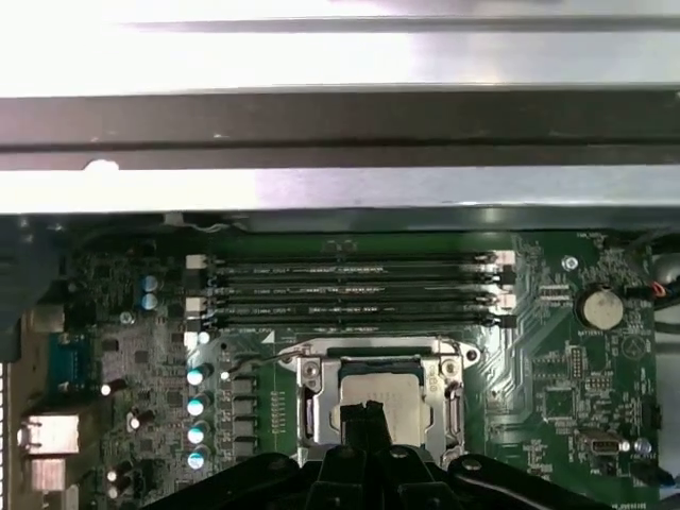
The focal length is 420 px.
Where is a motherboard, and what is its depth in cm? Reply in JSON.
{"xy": [199, 353], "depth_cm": 21.5}
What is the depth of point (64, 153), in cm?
6.8
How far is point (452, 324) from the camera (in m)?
0.213
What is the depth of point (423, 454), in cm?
11.1
